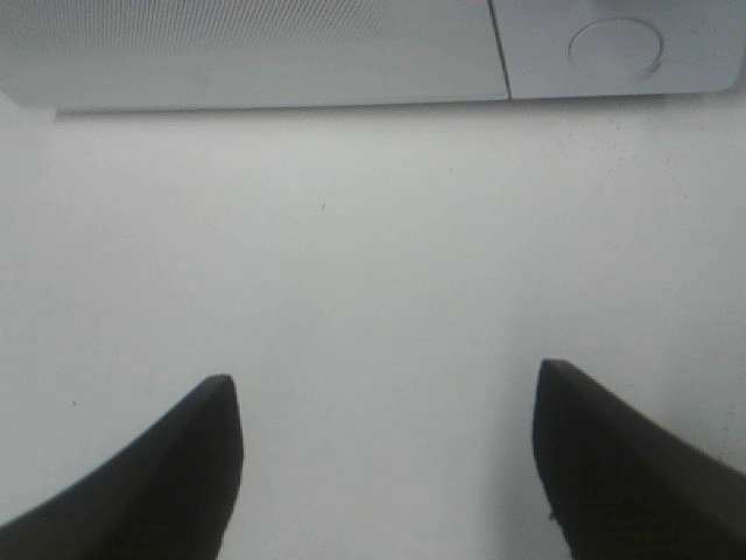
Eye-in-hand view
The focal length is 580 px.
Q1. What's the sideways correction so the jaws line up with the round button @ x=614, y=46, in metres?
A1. right by 0.095

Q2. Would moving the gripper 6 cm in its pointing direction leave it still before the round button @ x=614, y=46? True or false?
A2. True

